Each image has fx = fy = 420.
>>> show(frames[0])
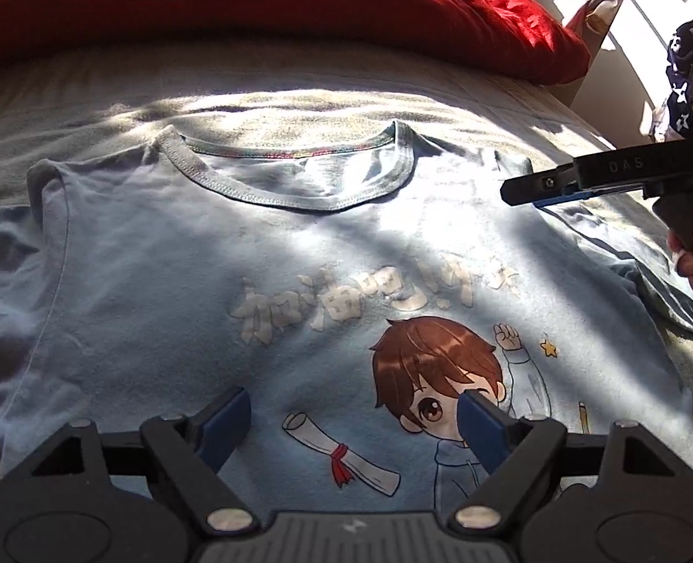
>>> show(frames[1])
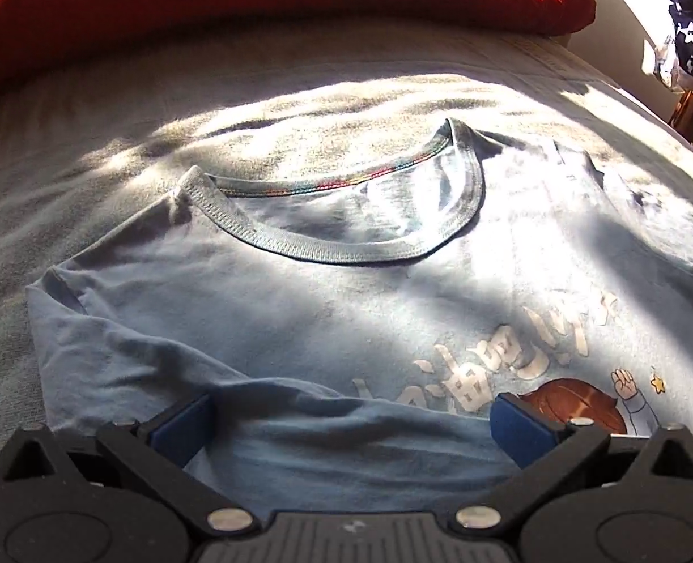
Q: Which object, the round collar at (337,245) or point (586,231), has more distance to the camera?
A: point (586,231)
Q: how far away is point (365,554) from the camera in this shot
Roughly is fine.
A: 5 centimetres
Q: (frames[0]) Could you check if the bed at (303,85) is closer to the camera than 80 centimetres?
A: yep
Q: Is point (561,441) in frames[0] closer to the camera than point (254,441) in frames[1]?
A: yep
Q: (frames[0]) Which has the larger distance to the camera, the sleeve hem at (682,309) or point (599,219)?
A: point (599,219)
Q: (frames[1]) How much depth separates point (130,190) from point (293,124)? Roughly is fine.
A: 6 centimetres
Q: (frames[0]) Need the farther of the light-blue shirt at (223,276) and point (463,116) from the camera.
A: point (463,116)
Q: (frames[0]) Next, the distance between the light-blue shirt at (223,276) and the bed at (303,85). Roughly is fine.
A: 29 centimetres
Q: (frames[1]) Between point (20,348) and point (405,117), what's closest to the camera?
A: point (20,348)
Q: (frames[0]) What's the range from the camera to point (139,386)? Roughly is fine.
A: 14 centimetres
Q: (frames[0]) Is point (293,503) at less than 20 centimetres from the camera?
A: yep
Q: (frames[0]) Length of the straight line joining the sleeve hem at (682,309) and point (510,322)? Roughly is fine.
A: 22 centimetres
